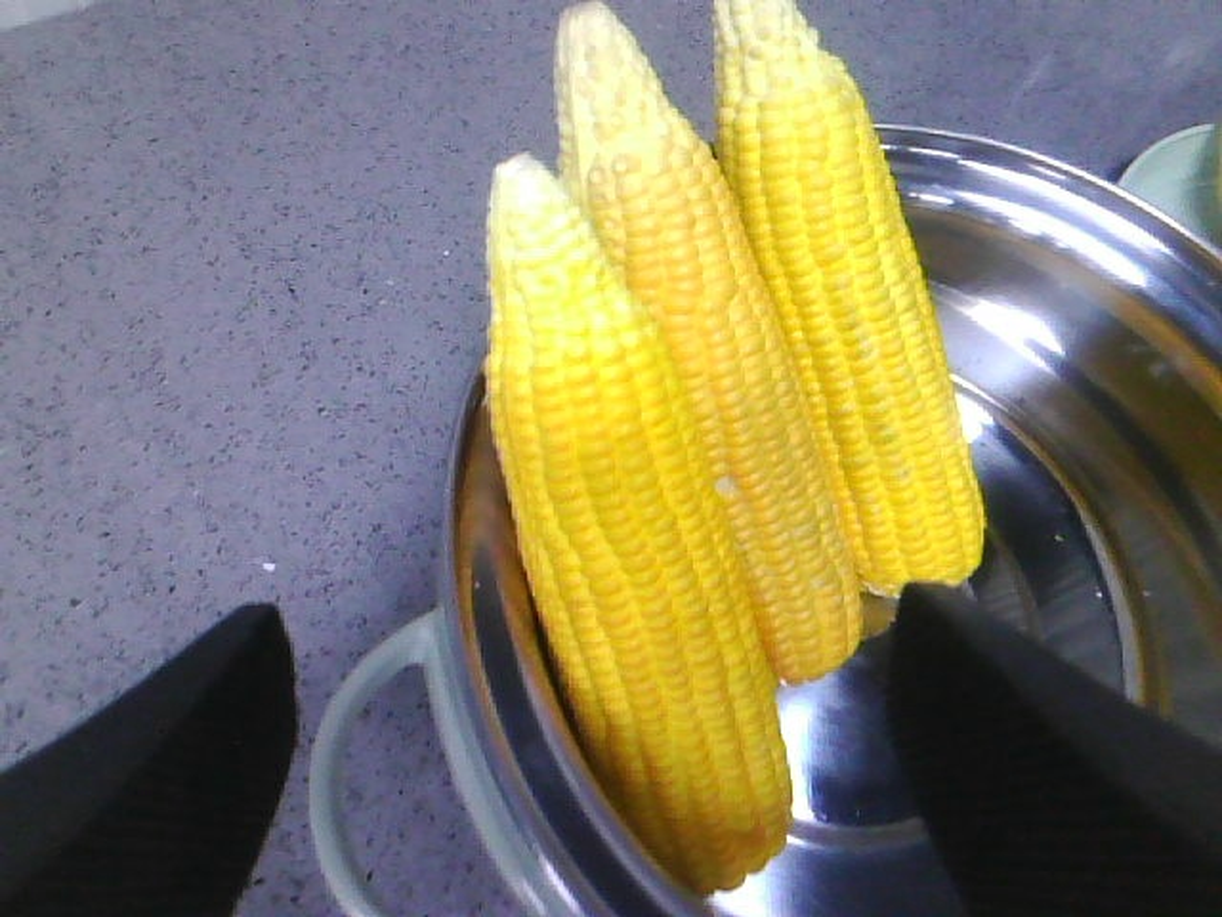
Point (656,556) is 143 mm above the countertop.
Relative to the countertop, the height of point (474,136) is 0 mm.
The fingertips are 215 mm off the countertop.
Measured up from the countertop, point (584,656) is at 125 mm.
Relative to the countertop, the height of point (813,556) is 106 mm.
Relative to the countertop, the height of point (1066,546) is 55 mm.
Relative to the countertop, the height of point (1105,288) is 122 mm.
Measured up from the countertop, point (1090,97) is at 0 mm.
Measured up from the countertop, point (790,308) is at 135 mm.
